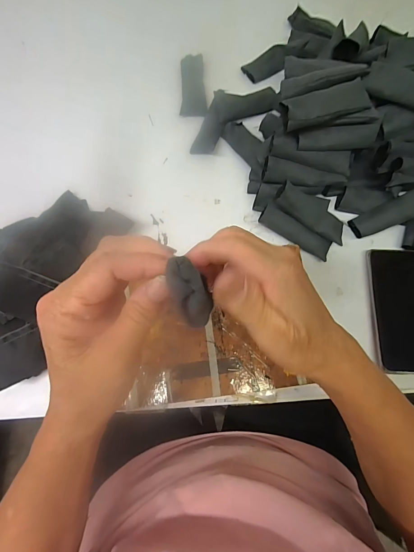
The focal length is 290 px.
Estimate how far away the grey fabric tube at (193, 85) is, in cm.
46.3
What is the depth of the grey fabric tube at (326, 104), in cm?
33.8
